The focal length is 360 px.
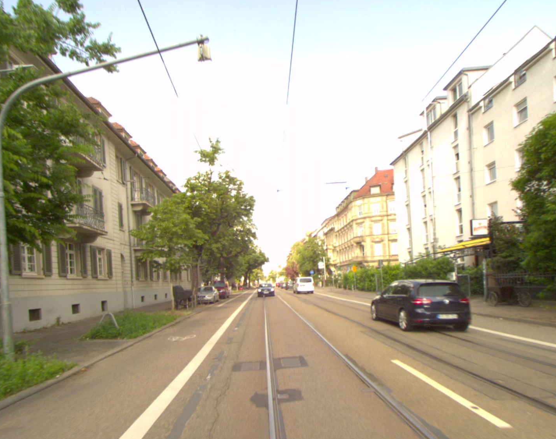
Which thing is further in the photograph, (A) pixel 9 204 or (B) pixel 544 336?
(B) pixel 544 336

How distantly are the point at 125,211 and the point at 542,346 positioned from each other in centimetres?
2393

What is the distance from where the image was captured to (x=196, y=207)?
23.9m

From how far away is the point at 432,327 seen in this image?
784 cm

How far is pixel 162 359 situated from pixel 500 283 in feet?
64.2

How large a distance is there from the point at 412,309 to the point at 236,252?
33492 mm

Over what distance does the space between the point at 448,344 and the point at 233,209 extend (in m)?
19.3

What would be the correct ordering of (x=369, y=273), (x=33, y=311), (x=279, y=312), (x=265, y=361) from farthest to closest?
1. (x=369, y=273)
2. (x=279, y=312)
3. (x=33, y=311)
4. (x=265, y=361)

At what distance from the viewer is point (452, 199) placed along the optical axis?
105ft

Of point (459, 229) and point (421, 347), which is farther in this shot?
point (459, 229)

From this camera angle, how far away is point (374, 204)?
208 feet

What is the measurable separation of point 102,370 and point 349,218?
6394cm

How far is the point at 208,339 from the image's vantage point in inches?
414

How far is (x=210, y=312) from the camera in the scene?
66.3 ft

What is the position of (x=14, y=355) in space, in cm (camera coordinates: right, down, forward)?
(-548, 281, 699)

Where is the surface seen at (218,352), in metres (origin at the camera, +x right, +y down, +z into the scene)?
(-1.49, 3.29, 8.38)

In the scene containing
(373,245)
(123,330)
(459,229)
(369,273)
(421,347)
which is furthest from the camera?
(373,245)

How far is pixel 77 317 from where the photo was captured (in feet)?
53.2

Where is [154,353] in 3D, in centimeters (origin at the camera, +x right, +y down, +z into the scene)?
(-328, 352, 891)

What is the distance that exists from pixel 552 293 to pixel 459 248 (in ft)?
44.8

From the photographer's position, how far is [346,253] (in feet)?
239

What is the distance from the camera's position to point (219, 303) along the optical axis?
29.6 metres

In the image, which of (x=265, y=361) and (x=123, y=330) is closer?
(x=265, y=361)
